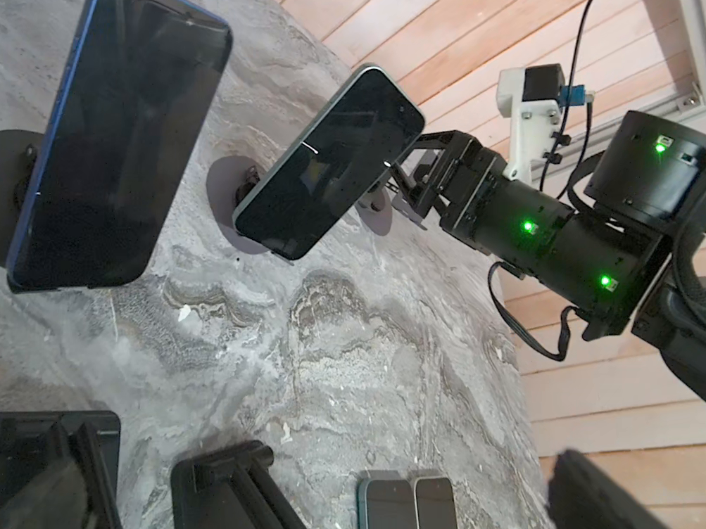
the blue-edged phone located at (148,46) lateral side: left
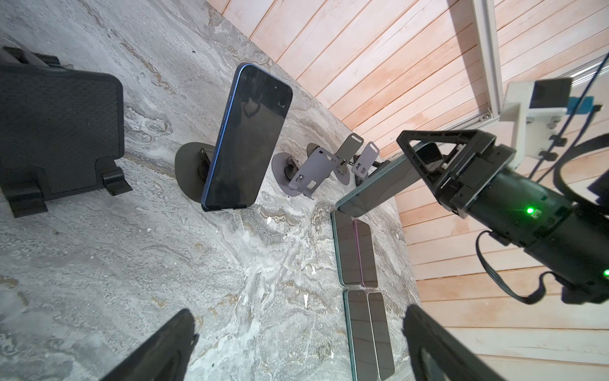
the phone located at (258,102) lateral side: left
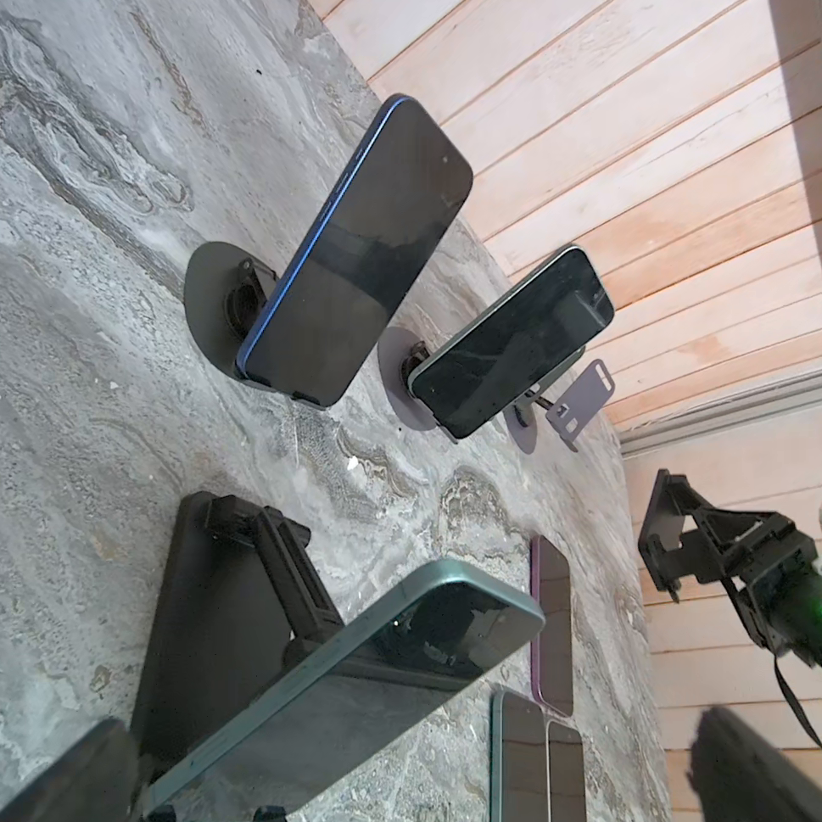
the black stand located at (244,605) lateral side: left
